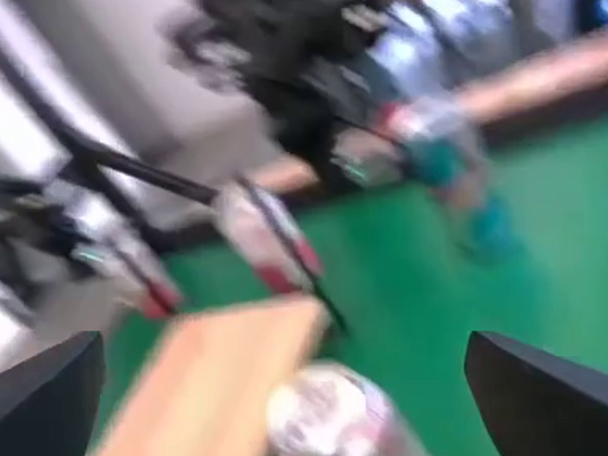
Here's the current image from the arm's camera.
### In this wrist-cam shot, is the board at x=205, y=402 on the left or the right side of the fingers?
left

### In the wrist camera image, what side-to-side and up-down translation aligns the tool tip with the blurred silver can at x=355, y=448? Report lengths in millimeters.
right by 39; down by 108

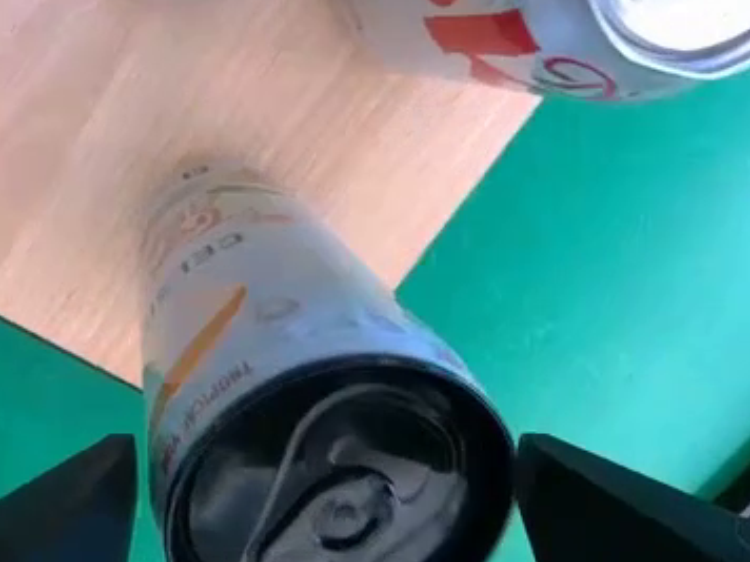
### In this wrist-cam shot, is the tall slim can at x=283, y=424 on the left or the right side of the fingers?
left

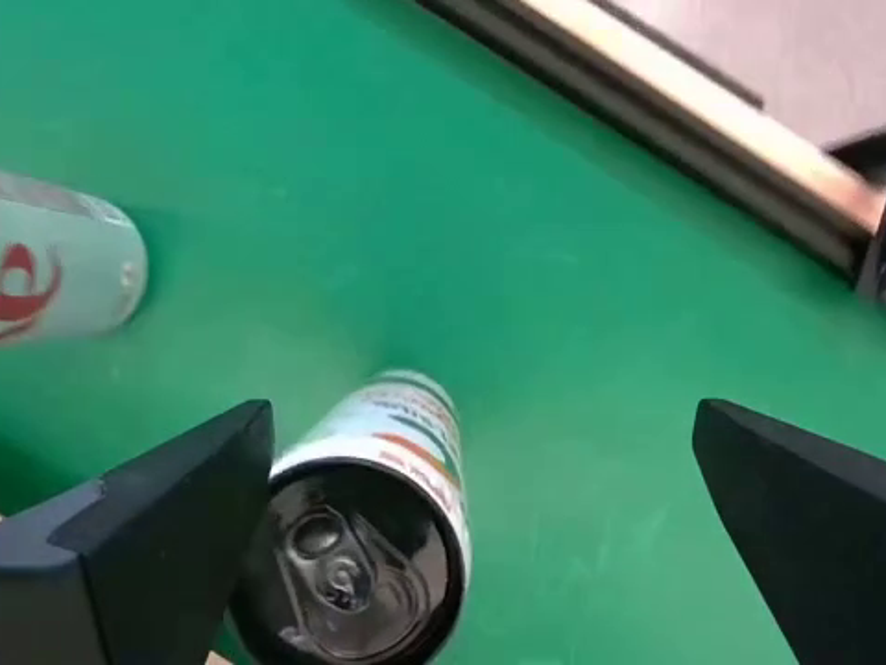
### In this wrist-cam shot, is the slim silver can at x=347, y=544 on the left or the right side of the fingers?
left

